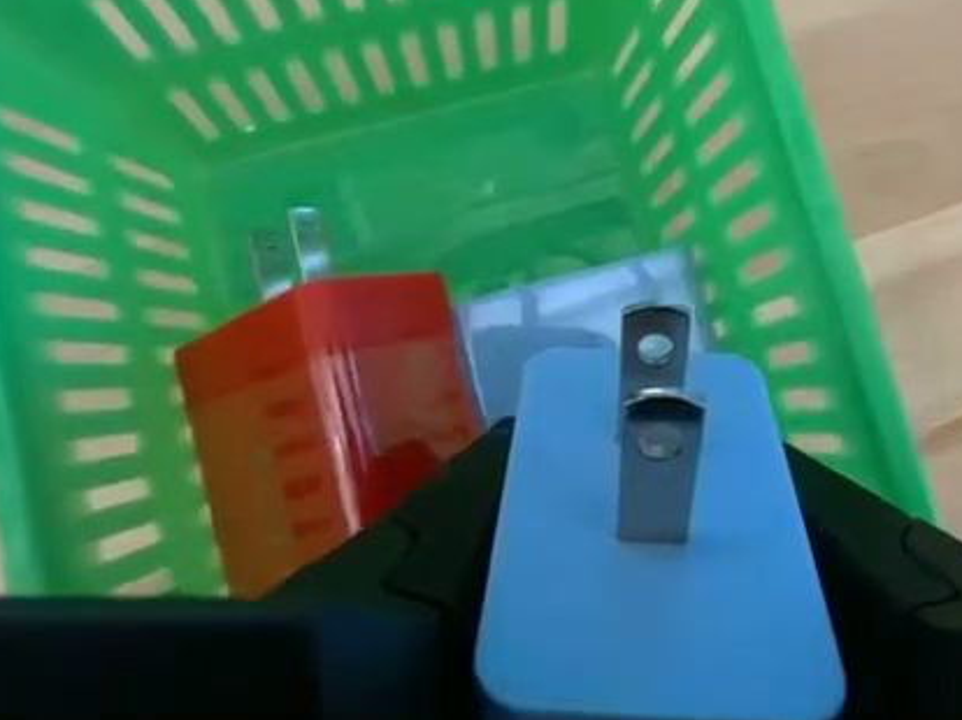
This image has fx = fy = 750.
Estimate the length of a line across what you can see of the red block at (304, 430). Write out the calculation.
Real size ≈ 4.5 cm
Endpoints: (199, 459), (470, 386)
Size in pixels = √((470 - 199)² + (459 - 386)²) = 281 px
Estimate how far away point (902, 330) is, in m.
0.158
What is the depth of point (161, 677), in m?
0.036
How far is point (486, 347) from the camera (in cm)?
12.5
